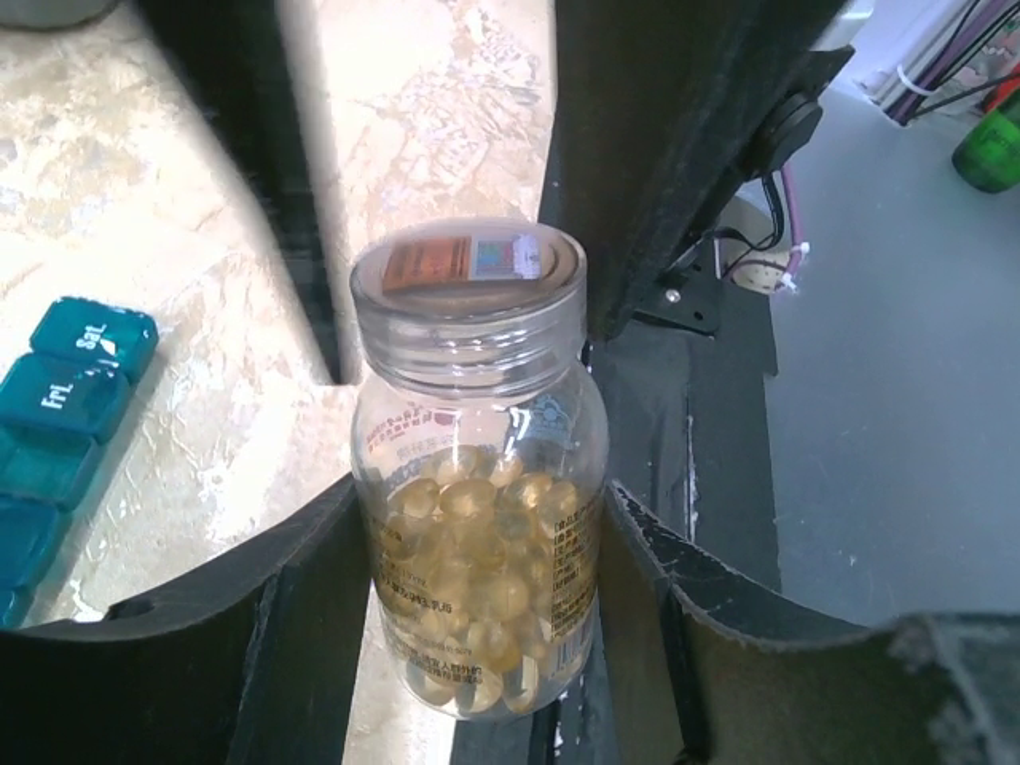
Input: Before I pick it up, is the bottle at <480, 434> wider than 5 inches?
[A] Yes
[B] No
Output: B
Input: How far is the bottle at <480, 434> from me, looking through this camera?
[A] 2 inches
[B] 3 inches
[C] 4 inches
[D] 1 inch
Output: C
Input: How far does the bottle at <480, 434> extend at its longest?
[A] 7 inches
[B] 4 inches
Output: B
